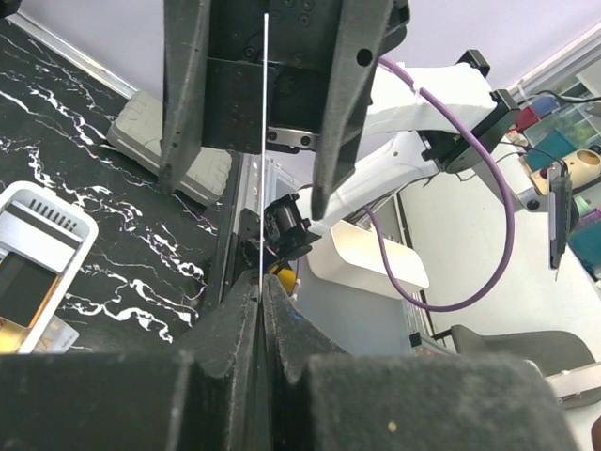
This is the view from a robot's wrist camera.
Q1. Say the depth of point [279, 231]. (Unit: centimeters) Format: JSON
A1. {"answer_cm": 61.5}

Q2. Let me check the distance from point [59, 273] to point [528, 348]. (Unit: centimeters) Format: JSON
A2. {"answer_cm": 225.1}

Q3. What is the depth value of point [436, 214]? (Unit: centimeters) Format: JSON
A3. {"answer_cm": 317.6}

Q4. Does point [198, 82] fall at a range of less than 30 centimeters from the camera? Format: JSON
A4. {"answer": true}

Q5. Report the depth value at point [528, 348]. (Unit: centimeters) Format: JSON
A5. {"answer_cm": 210.4}

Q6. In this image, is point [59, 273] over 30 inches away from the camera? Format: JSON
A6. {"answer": false}

